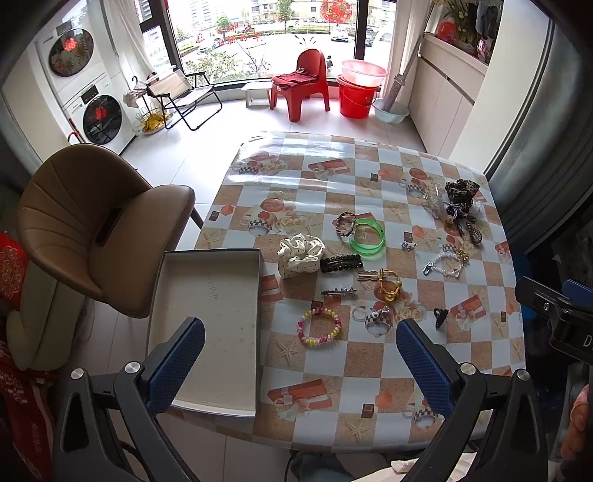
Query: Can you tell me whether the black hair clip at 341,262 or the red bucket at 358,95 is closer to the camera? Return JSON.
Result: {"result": "black hair clip"}
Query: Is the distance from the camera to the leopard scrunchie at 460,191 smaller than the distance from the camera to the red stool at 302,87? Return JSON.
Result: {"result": true}
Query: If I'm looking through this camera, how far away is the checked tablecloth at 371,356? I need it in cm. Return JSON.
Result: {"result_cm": 34.4}
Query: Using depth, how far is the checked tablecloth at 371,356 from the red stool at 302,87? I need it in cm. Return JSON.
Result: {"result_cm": 173.2}
